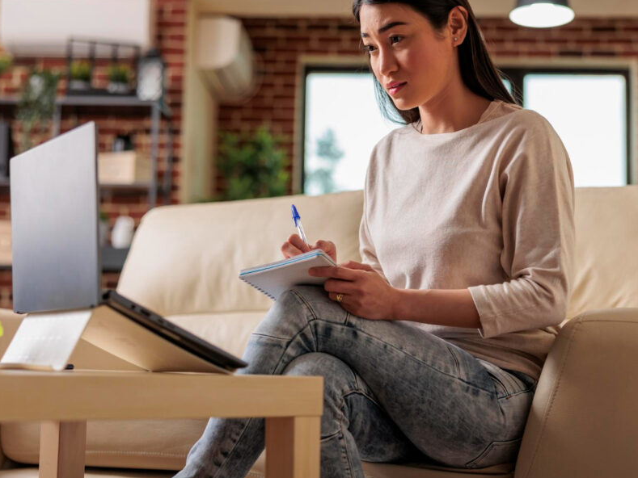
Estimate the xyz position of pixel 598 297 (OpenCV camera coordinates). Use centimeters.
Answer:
(59, 12, 182)

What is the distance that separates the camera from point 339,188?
6.24 m

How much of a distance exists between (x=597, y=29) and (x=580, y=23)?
0.12 m

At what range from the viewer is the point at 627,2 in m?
5.03

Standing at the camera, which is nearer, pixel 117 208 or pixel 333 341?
pixel 333 341

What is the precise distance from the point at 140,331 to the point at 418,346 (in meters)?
0.48

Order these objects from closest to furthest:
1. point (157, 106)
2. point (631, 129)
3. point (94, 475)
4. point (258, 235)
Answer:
1. point (94, 475)
2. point (258, 235)
3. point (157, 106)
4. point (631, 129)

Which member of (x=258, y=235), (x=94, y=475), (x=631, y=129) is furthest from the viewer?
(x=631, y=129)

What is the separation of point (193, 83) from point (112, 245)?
1157mm

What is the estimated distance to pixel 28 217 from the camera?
3.64 ft

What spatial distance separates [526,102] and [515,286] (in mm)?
5038

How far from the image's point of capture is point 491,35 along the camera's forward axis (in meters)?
6.02

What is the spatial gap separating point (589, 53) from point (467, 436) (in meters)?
5.23

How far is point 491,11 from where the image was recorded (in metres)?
5.23

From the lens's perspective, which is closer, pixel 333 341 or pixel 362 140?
pixel 333 341

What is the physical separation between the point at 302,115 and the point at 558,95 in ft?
5.94

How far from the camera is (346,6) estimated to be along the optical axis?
5261mm

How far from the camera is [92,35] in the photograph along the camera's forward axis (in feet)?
16.7

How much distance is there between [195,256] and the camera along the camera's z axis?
96.9 inches

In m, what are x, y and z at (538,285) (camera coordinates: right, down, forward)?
(0.34, 0.07, 1.34)

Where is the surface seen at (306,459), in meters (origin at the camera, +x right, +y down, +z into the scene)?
(-0.01, 0.23, 0.91)

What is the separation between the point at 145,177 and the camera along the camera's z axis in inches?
201
